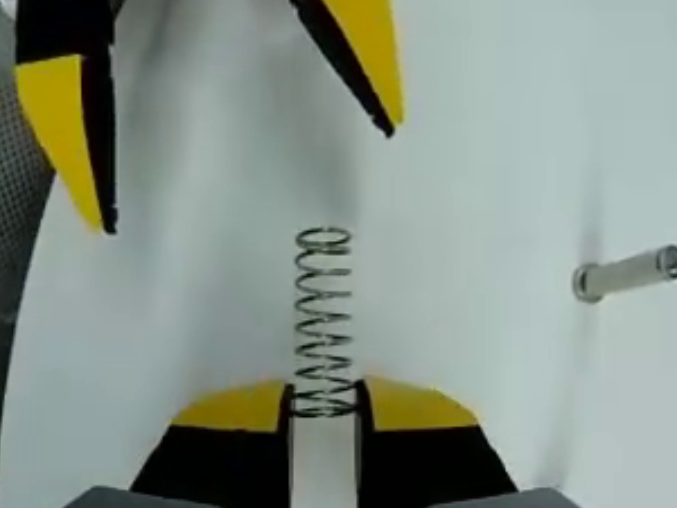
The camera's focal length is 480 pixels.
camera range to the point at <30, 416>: 167 millimetres
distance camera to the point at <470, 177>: 188 millimetres
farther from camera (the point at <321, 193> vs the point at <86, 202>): The point at <321, 193>
